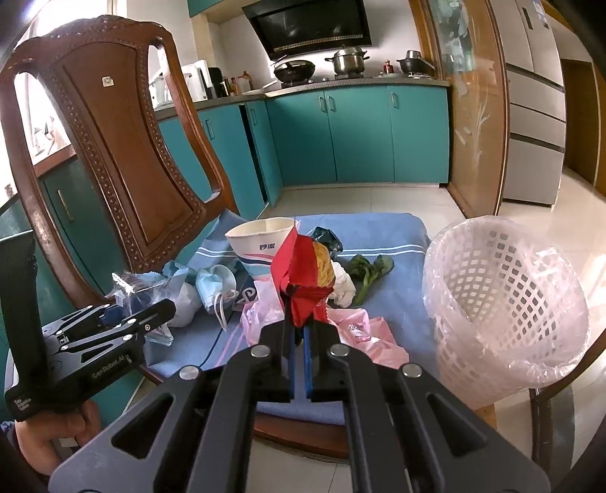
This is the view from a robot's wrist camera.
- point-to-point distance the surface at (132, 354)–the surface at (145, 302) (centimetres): 6
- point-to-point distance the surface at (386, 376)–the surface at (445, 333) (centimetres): 16
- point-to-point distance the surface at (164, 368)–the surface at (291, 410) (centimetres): 18
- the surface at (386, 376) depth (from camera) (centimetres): 7
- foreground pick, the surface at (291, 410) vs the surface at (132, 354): surface at (132, 354)
